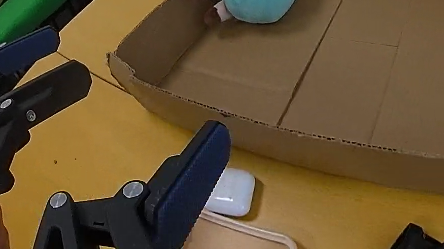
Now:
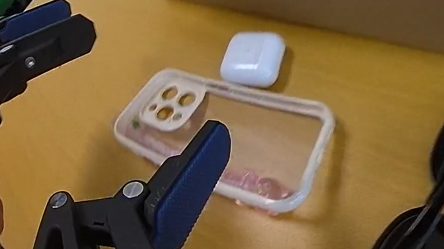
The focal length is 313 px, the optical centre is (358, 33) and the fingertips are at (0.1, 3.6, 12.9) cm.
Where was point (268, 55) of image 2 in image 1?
[241, 191]
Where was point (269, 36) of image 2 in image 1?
[241, 174]
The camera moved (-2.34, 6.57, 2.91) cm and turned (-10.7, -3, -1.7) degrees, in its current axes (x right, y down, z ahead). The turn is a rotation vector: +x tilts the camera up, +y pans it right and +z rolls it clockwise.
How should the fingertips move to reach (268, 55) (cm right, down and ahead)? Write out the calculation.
In image 1: (241, 191)
Lens distortion: too large to triangulate
Depth by eye ≈ 20.3 cm
Right of the camera ≈ -6.0 cm
Down from the camera ≈ 1.5 cm
Offset = (right, down, depth) - fingertips = (-6.0, 1.5, 20.3) - (0.1, 3.6, 12.9) = (-6.1, -2.1, 7.4) cm
Between the fingers? no
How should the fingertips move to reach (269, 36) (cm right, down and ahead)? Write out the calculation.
In image 1: (241, 174)
Lens distortion: too large to triangulate
Depth by eye ≈ 21.3 cm
Right of the camera = (x - centre x) * depth / focal length = (269 - 358) * 21.3 / 313 = -6.1 cm
Down from the camera = (y - centre y) * depth / focal length = (36 - 33) * 21.3 / 313 = 0.2 cm
Offset = (right, down, depth) - fingertips = (-6.1, 0.2, 21.3) - (0.1, 3.6, 12.9) = (-6.2, -3.4, 8.4) cm
Between the fingers? no
